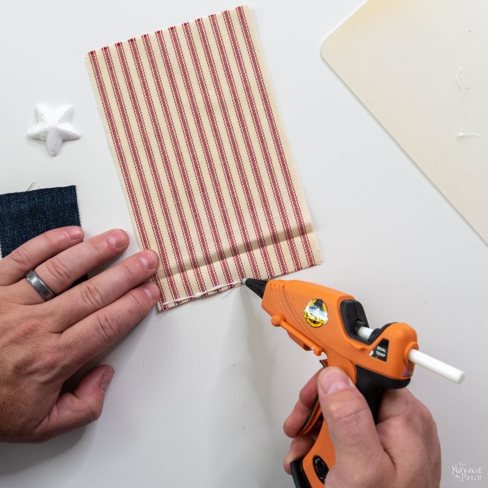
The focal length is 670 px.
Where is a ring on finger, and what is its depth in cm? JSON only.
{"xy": [39, 285], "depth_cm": 45.3}
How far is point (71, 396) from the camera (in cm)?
45.9
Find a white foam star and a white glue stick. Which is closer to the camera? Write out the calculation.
White foam star: at (53, 127), depth ≈ 46.2 cm
White glue stick: at (424, 360), depth ≈ 36.3 cm
Depths: 36.3 < 46.2
Answer: white glue stick
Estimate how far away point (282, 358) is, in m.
0.47
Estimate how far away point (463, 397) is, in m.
0.47
